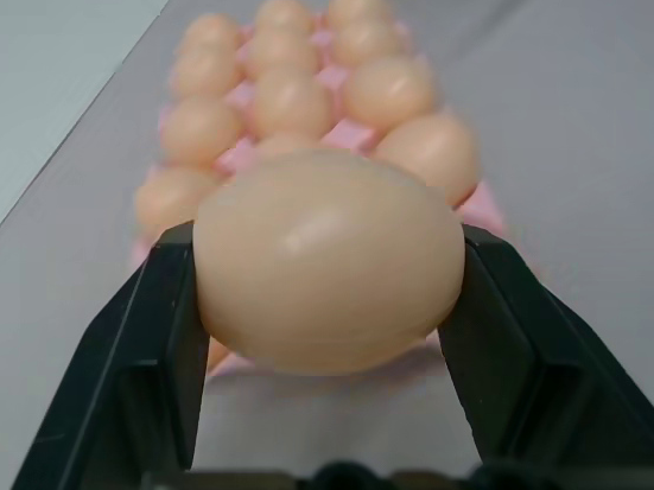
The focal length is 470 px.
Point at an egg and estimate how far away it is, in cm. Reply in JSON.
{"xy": [328, 259], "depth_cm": 7.2}
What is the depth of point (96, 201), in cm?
25.5
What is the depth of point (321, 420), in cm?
15.1
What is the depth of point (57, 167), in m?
0.28
